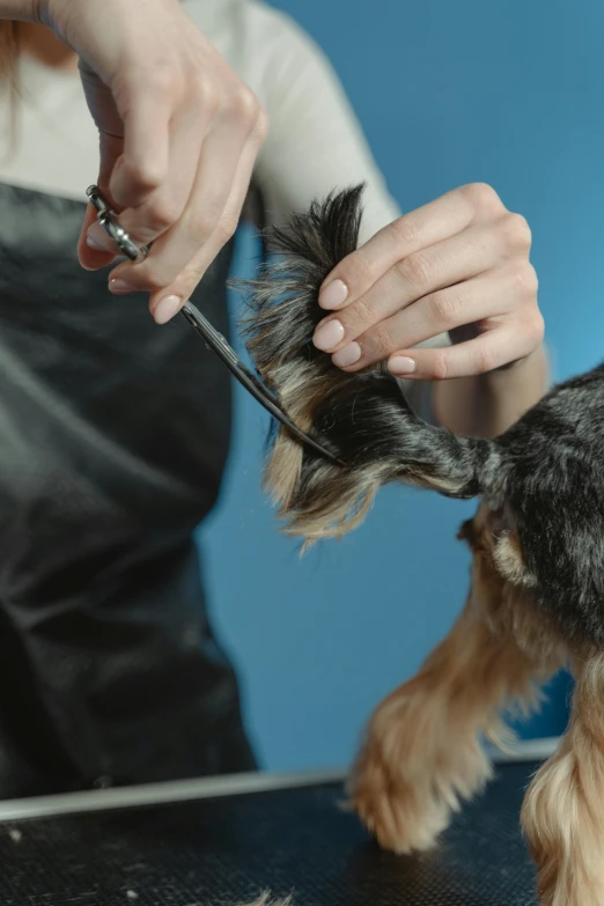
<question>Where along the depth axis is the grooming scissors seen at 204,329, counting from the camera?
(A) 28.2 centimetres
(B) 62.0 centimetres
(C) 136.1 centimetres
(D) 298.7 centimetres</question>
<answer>B</answer>
